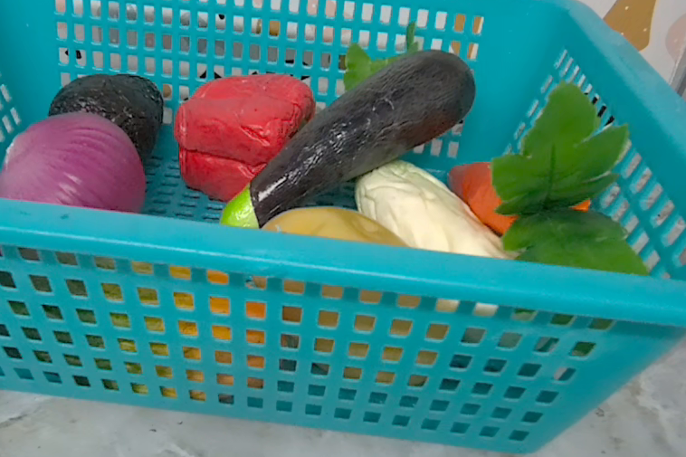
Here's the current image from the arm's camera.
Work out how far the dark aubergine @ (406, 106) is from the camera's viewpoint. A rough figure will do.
28 cm
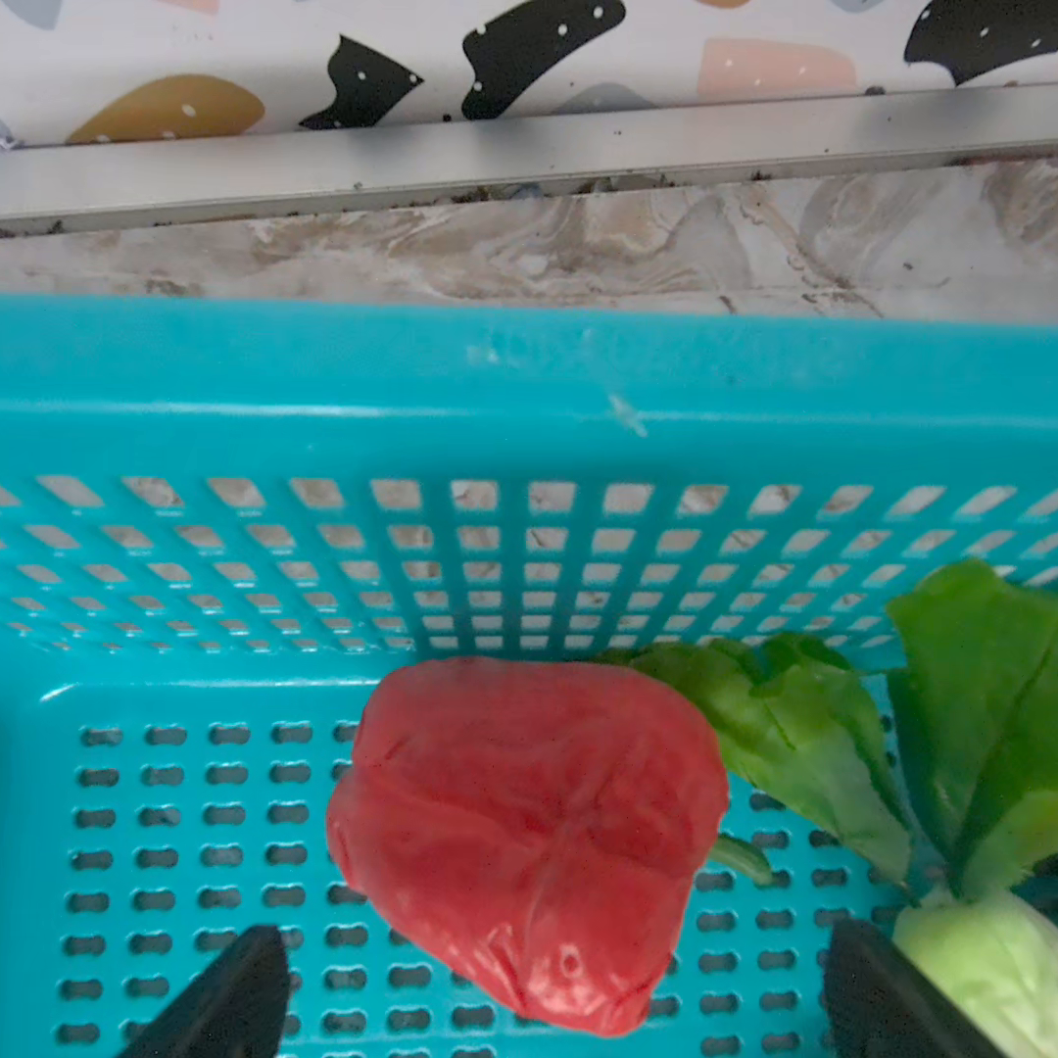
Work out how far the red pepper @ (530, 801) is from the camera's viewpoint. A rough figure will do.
12 cm
